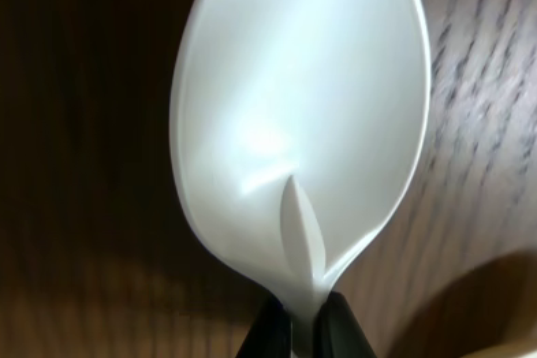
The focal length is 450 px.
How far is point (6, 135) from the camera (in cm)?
6.7
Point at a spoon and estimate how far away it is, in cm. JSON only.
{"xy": [301, 86], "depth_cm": 6.7}
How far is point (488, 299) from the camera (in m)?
0.102
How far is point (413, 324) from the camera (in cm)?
10.3
